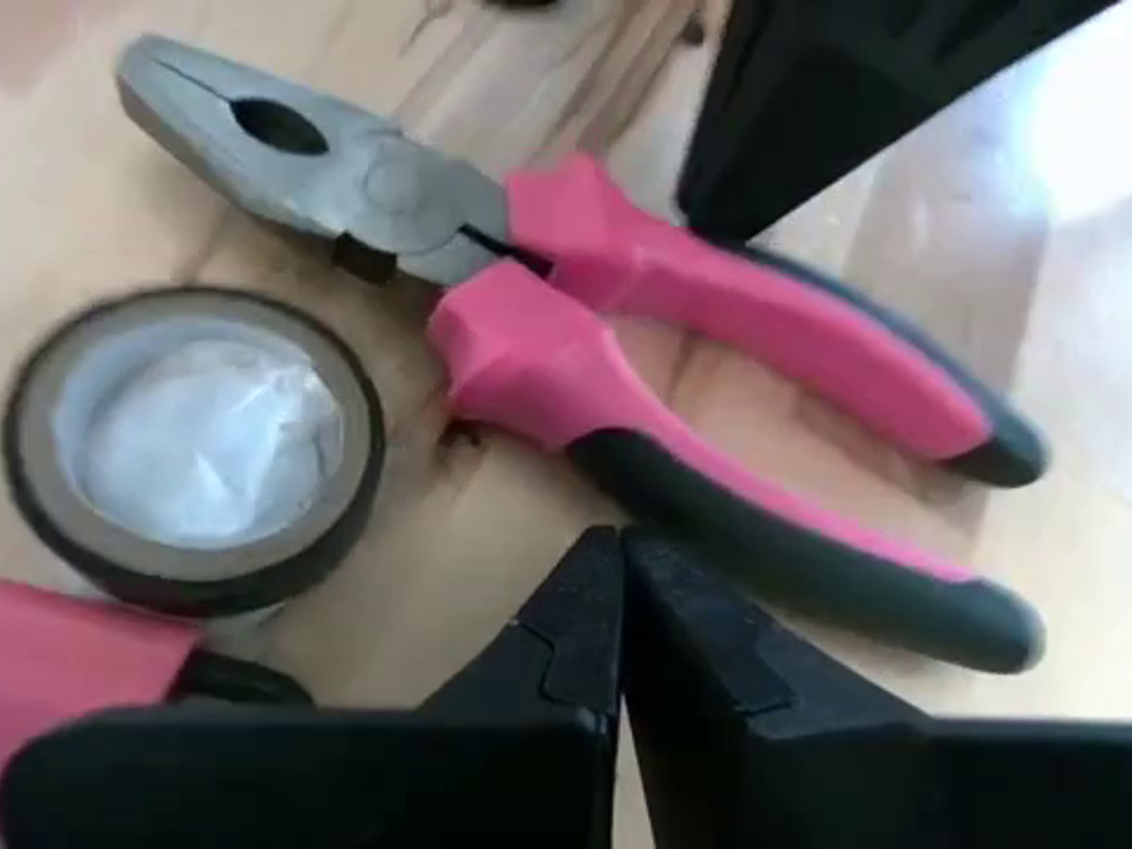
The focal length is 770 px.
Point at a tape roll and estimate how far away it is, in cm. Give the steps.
Pixel: (185, 564)
Edges: (7, 395), (370, 499)
Size in the image = √((370 − 7)² + (499 − 395)²) = 378 px
Actual size ≈ 4.4 cm
Distance = focal length × actual size / size in the image = 770 × 4.4 / 378 = 9.0 cm
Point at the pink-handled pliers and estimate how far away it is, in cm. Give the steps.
Pixel: (543, 251)
Edges: (531, 440), (659, 221)
Size in the image = √((659 − 531)² + (440 − 221)²) = 254 px
Actual size ≈ 4.0 cm
Distance = focal length × actual size / size in the image = 770 × 4.0 / 254 = 12.1 cm
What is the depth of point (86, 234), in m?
0.108
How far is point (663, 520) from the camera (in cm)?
11.0
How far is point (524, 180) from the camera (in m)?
0.116
